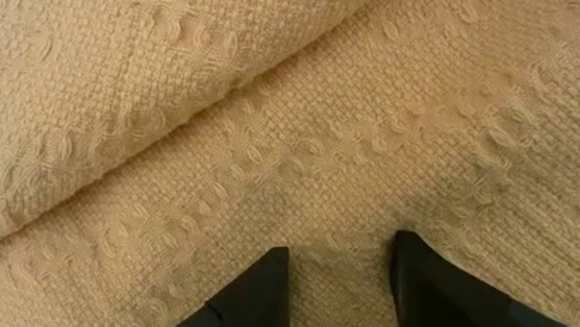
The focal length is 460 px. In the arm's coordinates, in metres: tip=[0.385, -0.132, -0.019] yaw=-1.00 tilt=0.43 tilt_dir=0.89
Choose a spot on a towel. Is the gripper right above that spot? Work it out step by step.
Towel: pixel (335, 269)
Going straight down, the gripper lands at: (340, 268)
Gap right in the picture: about -0.001 m
Gap up in the picture: about 0.001 m
Picture right, in the arm's axes = (cos(yaw), sin(yaw)) = (cos(-1.00), sin(-1.00)) = (0.540, -0.841)
Picture up, in the arm's axes = (-sin(yaw), cos(yaw)) = (0.841, 0.540)
Move = gap right * picture right + gap up * picture up = -0.001 * (0.540, -0.841) + 0.001 * (0.841, 0.540) = (0.000, 0.001) m
New position = tip + move = (0.385, -0.132) + (0.000, 0.001) = (0.385, -0.131) m
Distance to move = sqrt(0.000^2 + 0.001^2) = 0.001 m
Lined up (within 0.02 m)? 0.001 < 0.02, so yes
